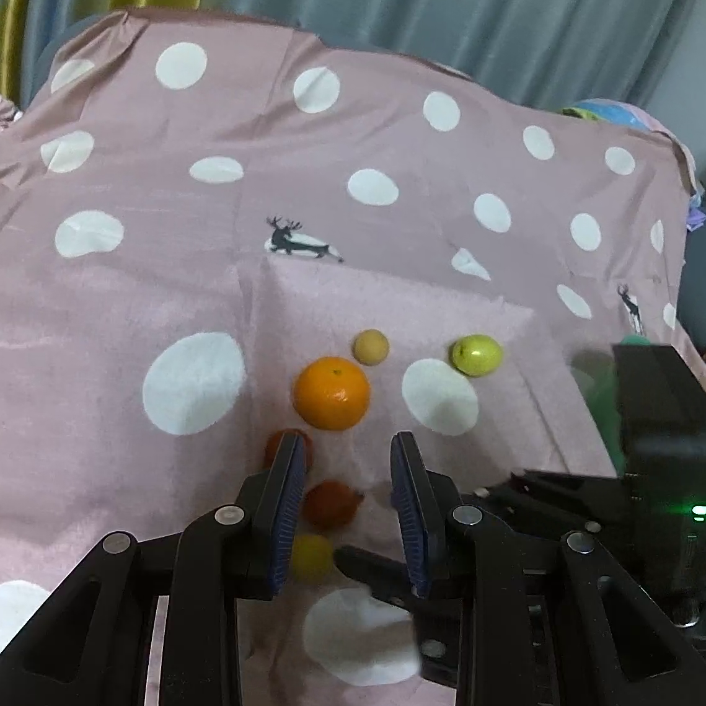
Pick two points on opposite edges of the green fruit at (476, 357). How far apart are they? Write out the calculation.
True size ≈ 3.5 cm
Edges: (476, 334), (476, 376)
Size in the image = 376 − 334 = 42 px
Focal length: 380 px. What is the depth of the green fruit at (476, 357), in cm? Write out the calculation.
Depth = focal length × true size / size in the image = 380 × 3.5 / 42 = 31.7 cm
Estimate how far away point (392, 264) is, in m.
0.38
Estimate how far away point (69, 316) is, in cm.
21.9
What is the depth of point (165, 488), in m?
0.17
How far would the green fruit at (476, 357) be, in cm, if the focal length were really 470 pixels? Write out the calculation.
Depth = focal length × true size / size in the image = 470 × 3.5 / 42 = 39.2 cm
